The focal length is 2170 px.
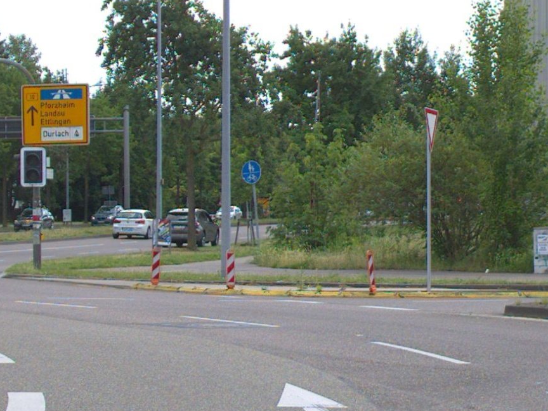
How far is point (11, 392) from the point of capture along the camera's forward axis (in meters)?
15.3

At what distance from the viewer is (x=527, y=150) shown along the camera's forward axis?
49.0 metres

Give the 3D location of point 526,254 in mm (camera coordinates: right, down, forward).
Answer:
(5720, 1086, 49162)

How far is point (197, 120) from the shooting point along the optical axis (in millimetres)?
79167

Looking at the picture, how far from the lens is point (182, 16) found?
7752 centimetres

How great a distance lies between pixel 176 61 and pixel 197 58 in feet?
14.4

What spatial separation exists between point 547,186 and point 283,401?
34.7 meters

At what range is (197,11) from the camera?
78172 millimetres

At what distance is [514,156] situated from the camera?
1930 inches

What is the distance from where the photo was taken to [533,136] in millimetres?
48568

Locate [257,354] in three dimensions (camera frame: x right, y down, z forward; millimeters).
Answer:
(-146, 1322, 19480)

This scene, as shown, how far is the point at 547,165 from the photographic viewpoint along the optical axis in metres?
49.3

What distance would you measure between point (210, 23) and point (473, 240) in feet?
89.5

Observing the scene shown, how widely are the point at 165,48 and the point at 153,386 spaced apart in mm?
62163

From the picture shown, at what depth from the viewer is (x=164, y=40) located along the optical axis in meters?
78.2

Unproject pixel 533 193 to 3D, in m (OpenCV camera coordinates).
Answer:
(5.89, -0.28, 49.29)

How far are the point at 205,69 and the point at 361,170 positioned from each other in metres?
25.2
